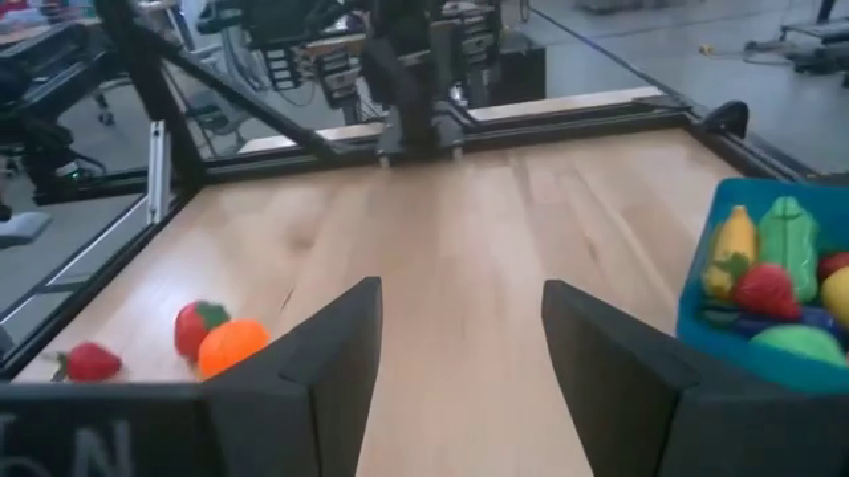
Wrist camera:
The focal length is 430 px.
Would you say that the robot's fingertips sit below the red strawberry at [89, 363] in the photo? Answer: no
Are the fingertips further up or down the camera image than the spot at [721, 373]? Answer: up
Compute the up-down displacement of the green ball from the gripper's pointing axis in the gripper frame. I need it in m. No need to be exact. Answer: down by 0.08
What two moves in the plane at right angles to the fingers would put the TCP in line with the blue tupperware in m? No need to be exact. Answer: right by 0.18, then down by 0.08
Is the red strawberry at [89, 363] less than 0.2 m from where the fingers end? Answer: no
